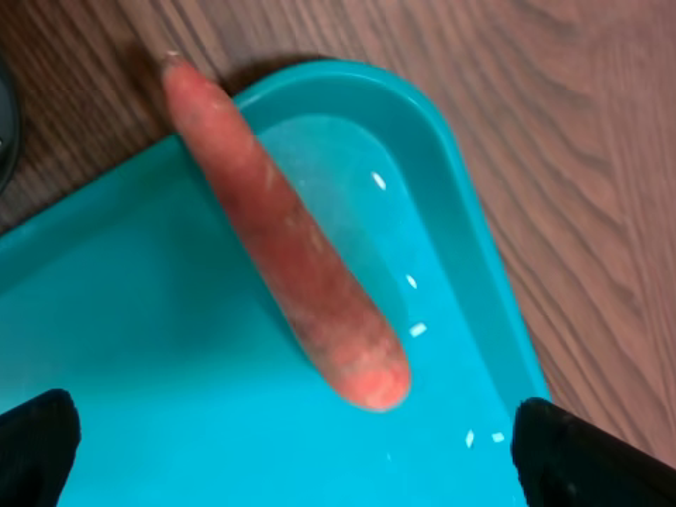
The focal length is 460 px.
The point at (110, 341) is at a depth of 6 inches.
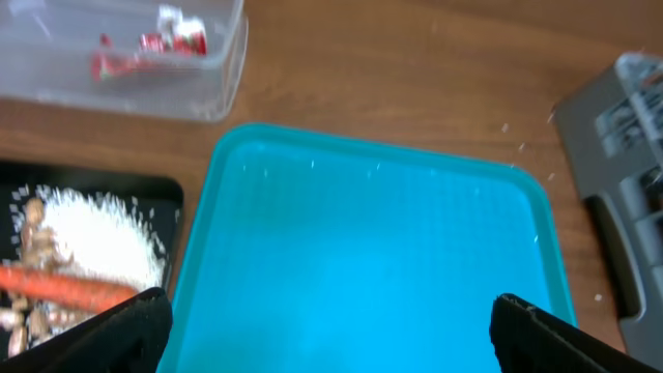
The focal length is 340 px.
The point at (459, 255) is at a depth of 15 inches.
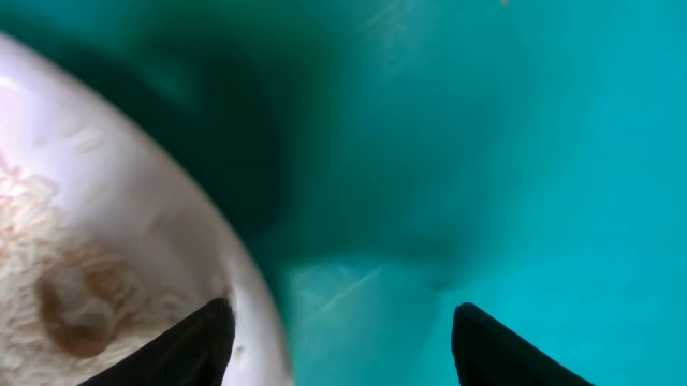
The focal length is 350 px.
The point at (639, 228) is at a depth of 4 inches.
